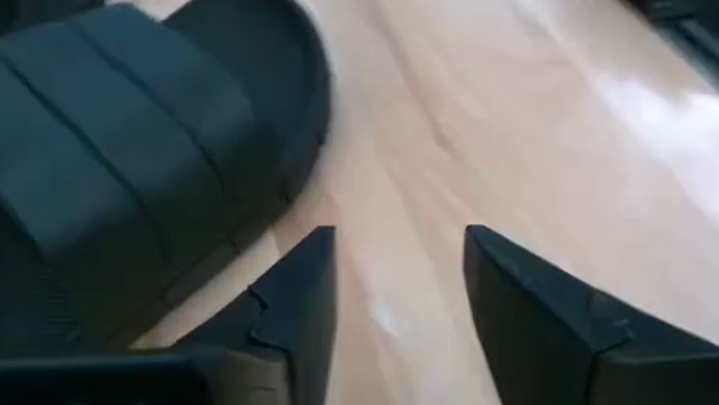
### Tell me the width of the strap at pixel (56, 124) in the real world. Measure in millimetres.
Around 74 mm, I'd say.

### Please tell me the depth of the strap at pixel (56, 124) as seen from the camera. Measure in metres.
Roughly 0.150 m from the viewpoint.

